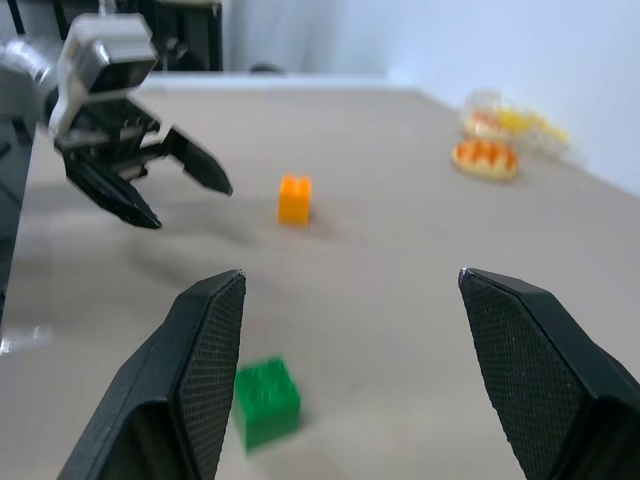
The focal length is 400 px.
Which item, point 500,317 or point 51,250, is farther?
point 51,250

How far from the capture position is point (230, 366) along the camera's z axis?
87 mm

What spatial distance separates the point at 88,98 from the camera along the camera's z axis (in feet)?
0.890

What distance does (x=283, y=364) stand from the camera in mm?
221

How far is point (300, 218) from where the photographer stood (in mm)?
400

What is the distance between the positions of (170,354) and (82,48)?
0.254 meters

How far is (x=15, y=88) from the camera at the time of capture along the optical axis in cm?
30.3

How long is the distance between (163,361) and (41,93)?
32.1 cm

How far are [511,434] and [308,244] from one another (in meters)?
0.306

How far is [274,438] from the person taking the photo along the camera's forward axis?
21.7 centimetres

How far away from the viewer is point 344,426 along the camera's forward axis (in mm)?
231

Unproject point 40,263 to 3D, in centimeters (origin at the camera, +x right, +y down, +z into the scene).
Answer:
(-22.1, 1.9, 31.6)

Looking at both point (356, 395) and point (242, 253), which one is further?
point (242, 253)

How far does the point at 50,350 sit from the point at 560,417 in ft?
0.934

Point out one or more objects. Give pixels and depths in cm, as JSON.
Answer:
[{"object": "orange-yellow cube", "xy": [295, 198], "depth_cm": 38.6}, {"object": "green cube", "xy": [267, 401], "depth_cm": 20.4}]

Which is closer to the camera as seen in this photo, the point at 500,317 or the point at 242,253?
the point at 500,317

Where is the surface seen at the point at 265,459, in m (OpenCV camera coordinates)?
(-0.027, 0.117, 0.210)

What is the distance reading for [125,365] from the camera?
65 millimetres
